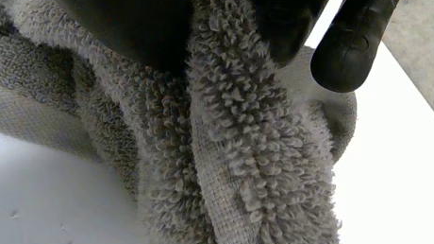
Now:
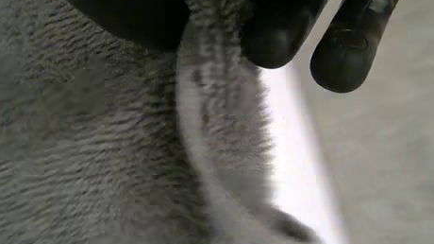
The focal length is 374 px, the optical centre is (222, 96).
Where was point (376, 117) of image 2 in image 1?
out of view
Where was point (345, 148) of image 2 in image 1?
[429, 52]
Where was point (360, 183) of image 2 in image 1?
out of view
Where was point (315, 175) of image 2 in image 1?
[407, 86]
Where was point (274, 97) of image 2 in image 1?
hidden
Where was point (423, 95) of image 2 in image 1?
out of view
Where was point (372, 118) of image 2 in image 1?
out of view
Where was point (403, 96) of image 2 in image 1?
out of view
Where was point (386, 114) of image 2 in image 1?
out of view
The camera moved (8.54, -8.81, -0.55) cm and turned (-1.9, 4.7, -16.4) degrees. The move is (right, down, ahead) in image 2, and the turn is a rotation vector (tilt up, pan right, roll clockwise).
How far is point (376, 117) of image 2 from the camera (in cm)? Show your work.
Same point in image 1: out of view, so can't triangulate
Depth ≈ 59.0 cm
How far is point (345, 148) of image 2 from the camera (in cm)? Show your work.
Same point in image 1: (429, 52)
Lens distortion: small
Without the rotation = (429, 52) rotated by (1.9, -4.7, 16.4) degrees = (397, 95)
Shift in y = 95 − 148 = -53 px
Pixels from centre = 95 − 96 = -1 px
Depth = (focal length × move down − pixels from centre × move ahead) ÷ shift = (374 × (-8.81) − (-1) × (-0.55)) ÷ (-53) = (-3294.94 − 0.55) ÷ (-53) = -3295.49 ÷ (-53) = 62.2 cm
